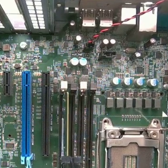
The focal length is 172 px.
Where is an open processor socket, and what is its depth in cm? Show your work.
Pixel: (131, 157)
Edge pixels: (105, 153), (163, 154)
Apparent size = sqrt((163 - 105)**2 + (154 - 153)**2) = 58 px
Real size ~ 6.7 cm
Distance = focal length * real size / apparent size = 172 * 6.7 / 58 = 19.9 cm
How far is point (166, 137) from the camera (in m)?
0.194
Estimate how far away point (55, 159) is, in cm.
19.1
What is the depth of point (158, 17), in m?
0.177
